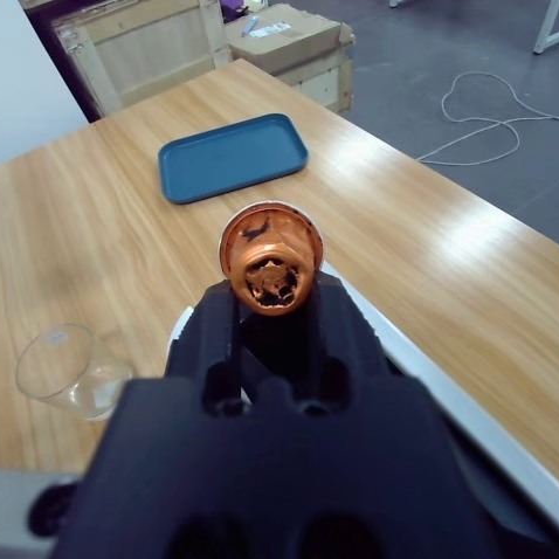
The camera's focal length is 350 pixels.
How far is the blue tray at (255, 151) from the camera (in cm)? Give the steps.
Actual size ≈ 24.6 cm
Opposite edges: (161, 177), (299, 138)
Size in pixels = √((299 - 161)² + (177 - 138)²) = 143 px
Depth = focal length · actual size / size in pixels = 350 · 24.6 / 143 = 60.2 cm
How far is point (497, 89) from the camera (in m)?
1.946
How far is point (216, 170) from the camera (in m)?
0.586
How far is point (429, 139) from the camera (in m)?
1.765
